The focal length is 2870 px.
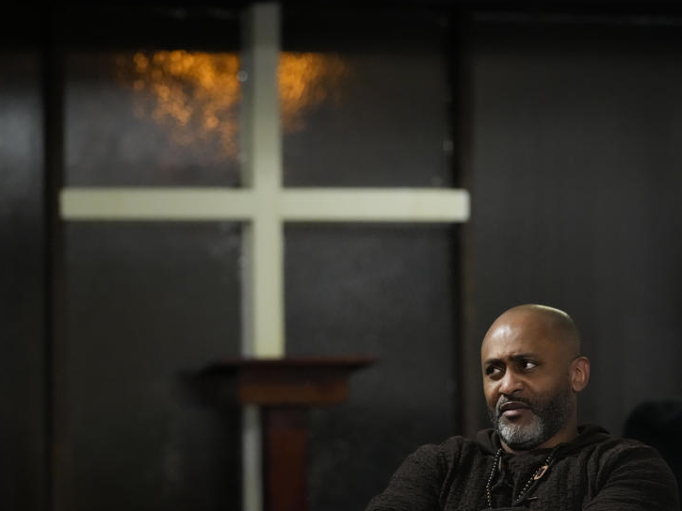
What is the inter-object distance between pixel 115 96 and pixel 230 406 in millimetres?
1015

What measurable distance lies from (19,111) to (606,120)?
6.26ft

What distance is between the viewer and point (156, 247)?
8.80m

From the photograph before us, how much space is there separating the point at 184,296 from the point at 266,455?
719 millimetres

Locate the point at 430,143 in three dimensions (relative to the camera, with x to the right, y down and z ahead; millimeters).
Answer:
(286, -356, 9121)

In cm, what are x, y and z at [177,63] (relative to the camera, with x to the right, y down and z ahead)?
(-51, -60, 892)

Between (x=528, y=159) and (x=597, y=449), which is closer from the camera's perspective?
(x=597, y=449)

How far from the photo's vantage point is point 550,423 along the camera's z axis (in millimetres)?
5058

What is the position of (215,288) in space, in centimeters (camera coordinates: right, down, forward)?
(-39, 10, 885)

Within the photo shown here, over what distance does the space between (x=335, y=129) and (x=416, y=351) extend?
0.75m

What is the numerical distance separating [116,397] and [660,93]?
2.07 m

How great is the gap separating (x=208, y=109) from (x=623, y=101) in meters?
1.37

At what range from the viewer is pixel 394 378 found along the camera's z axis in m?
9.01

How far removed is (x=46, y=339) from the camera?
8.64m

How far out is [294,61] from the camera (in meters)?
9.02

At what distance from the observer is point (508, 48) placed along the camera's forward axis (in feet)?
30.2

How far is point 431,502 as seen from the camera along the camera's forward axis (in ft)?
16.9

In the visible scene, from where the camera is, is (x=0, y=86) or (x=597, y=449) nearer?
(x=597, y=449)

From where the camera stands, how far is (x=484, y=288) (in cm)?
902

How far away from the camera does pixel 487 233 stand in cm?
906

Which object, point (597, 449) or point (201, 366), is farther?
point (201, 366)
